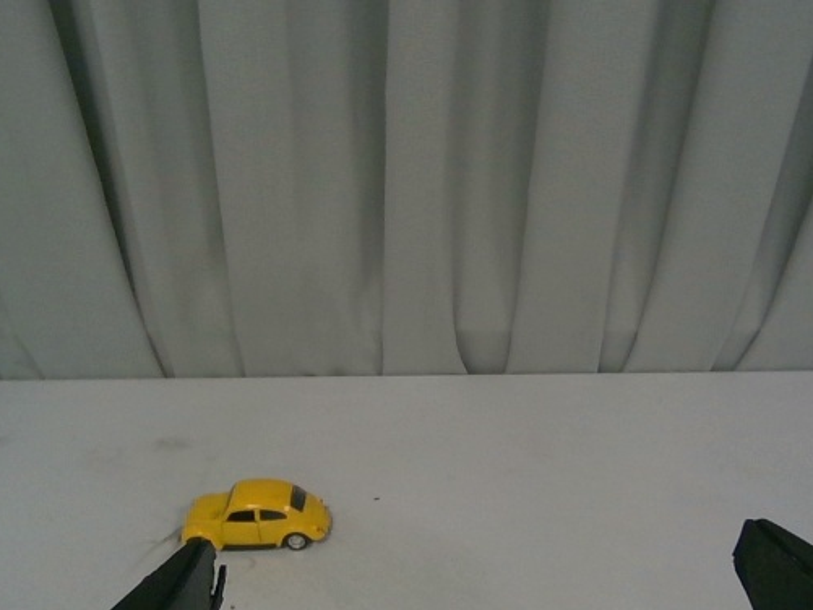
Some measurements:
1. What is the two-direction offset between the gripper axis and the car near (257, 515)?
left by 96 millimetres, then down by 195 millimetres
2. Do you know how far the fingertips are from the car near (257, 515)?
320 millimetres
